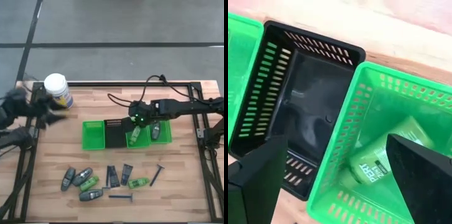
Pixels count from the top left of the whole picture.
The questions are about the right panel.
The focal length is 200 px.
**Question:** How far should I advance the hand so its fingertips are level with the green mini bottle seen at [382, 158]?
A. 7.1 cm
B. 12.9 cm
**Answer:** A.

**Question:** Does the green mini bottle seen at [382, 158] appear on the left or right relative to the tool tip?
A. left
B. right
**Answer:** B.

